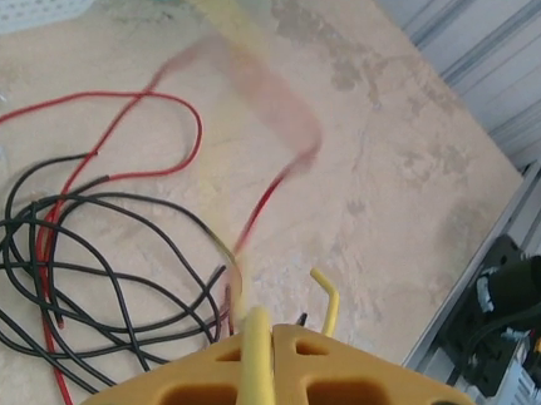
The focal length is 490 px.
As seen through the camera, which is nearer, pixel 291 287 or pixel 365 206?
pixel 291 287

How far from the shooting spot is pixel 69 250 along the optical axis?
31.0 centimetres

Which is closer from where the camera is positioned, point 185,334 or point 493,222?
point 185,334

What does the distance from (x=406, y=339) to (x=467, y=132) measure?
341mm

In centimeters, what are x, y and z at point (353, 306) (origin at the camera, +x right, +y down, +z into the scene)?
(6.9, 8.6, 41.3)

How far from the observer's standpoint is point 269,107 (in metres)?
0.467

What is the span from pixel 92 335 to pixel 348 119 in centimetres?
34.3

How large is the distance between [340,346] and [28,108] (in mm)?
324

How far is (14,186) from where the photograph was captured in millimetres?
304

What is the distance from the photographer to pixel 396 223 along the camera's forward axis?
1.606ft

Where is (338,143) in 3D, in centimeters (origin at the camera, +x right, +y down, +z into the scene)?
(6.9, -6.0, 49.8)

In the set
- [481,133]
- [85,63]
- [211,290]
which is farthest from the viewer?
[481,133]

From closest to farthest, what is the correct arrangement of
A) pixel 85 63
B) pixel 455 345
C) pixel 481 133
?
pixel 85 63
pixel 455 345
pixel 481 133

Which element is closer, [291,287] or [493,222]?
[291,287]

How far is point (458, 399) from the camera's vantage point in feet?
0.217

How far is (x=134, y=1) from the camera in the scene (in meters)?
0.436

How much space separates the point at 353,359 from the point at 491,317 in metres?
0.451

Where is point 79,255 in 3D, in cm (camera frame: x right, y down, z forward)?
(-12.1, 3.3, 31.2)

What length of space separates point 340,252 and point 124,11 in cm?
28.7

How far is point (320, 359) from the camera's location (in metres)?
0.078

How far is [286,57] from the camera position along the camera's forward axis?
1.700 ft

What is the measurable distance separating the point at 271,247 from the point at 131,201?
0.384 feet

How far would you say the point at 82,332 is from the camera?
11.56 inches
